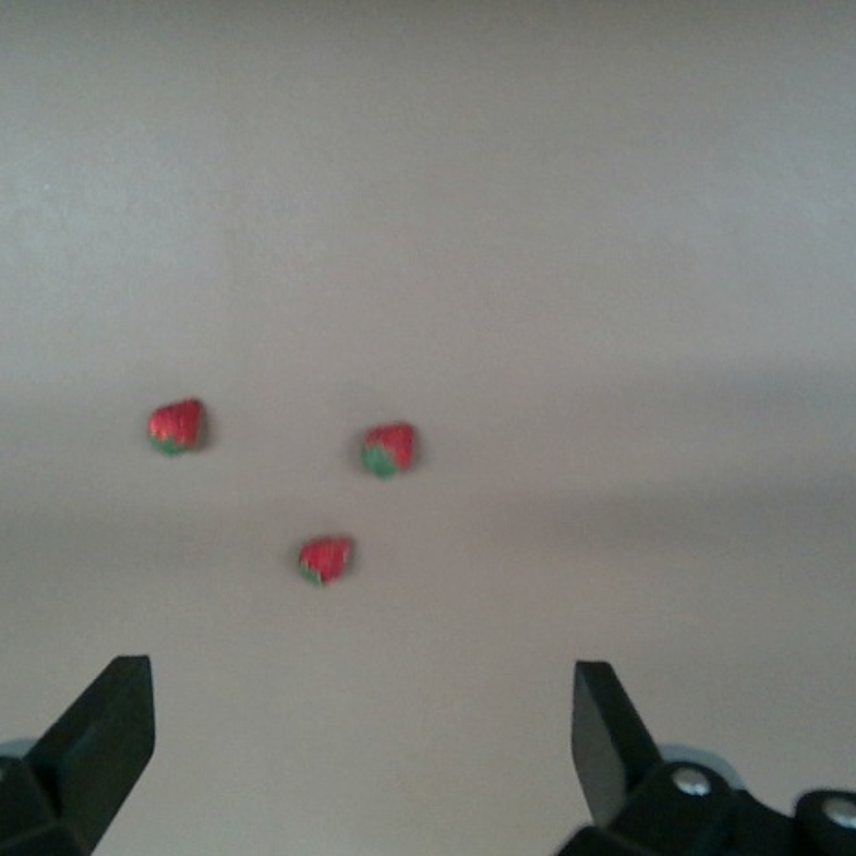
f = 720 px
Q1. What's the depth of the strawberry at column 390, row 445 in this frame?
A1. Roughly 0.445 metres

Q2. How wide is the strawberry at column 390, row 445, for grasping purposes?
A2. Roughly 0.032 metres

